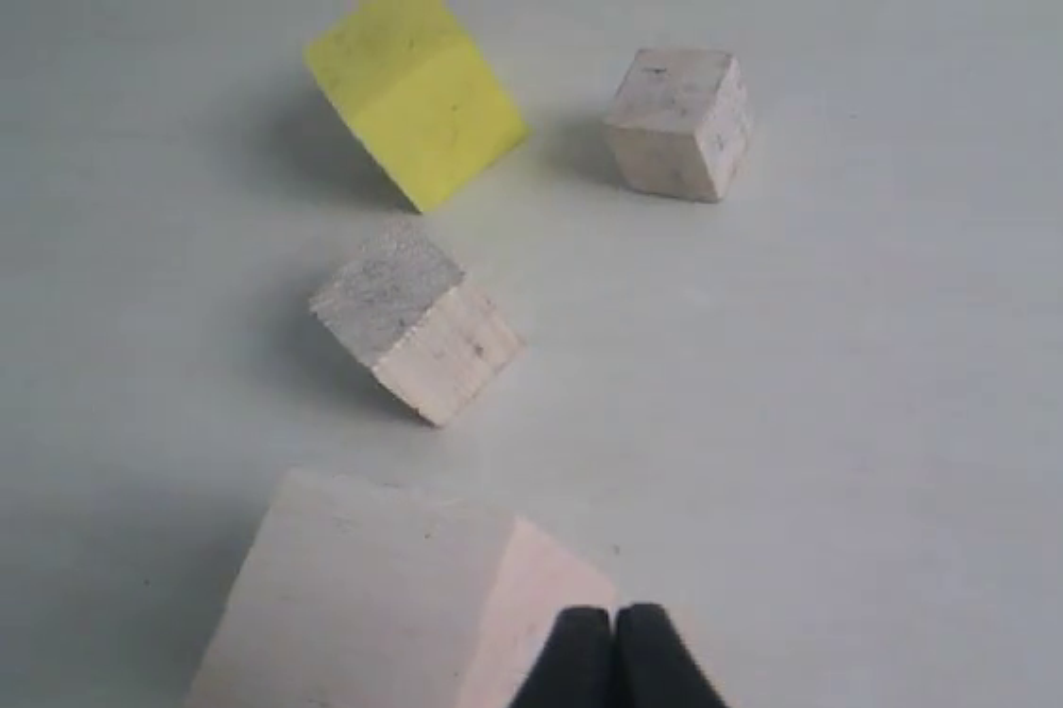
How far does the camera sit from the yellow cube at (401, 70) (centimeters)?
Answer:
It's 36.8 centimeters away.
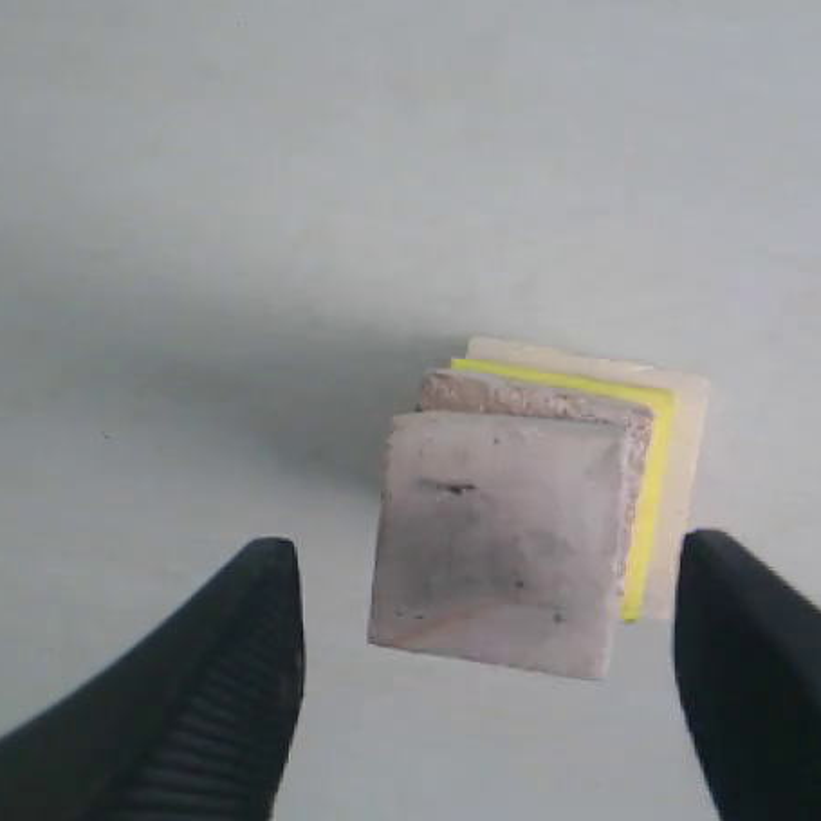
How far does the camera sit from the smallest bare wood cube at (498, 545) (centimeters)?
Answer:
It's 14.3 centimeters away.
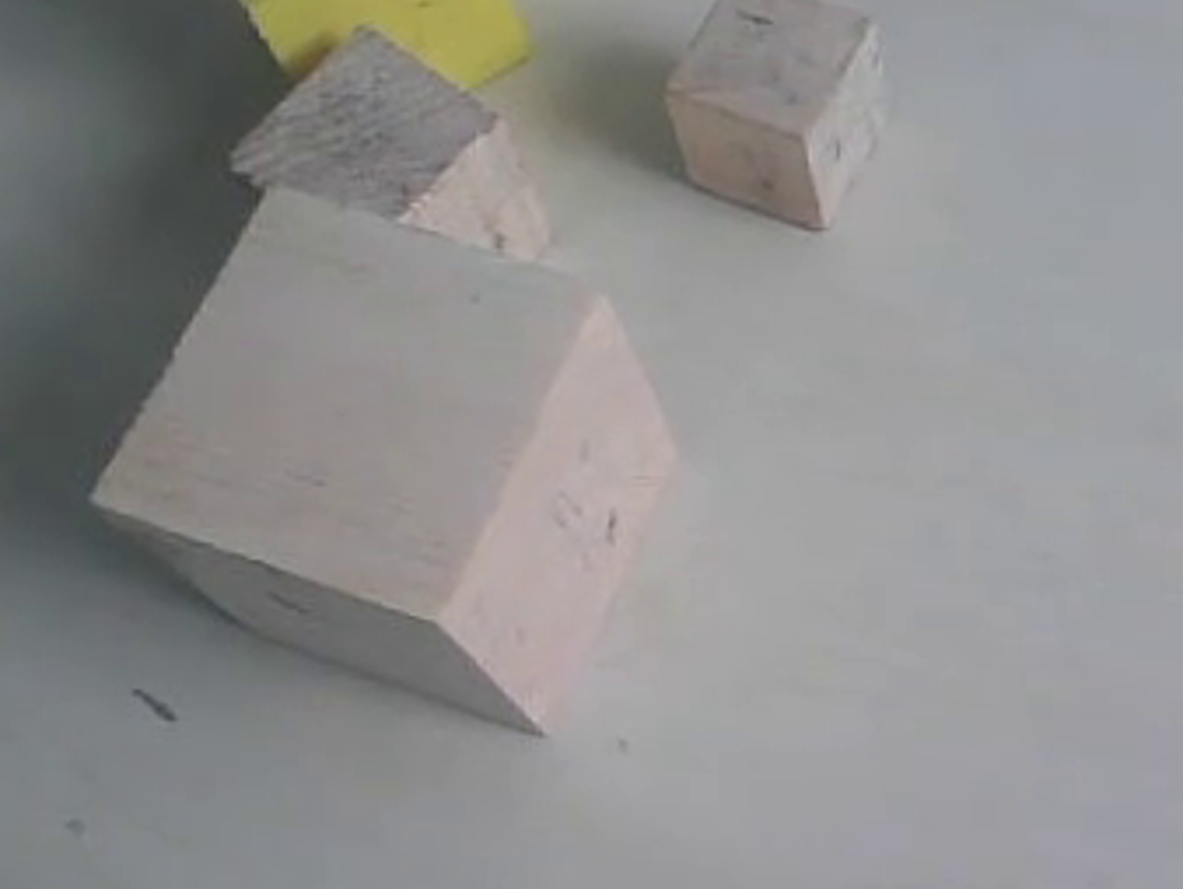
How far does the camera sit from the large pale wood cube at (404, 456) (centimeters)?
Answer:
It's 34.2 centimeters away.
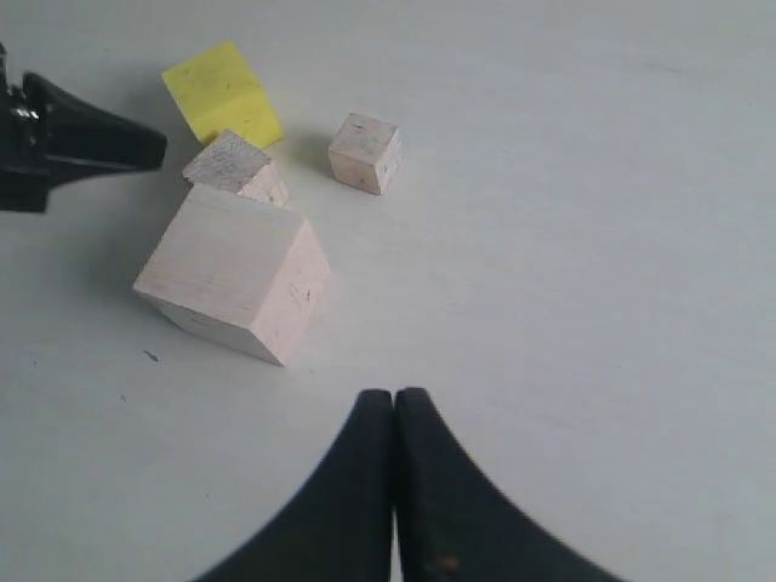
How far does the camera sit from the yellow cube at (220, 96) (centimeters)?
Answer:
It's 44.2 centimeters away.
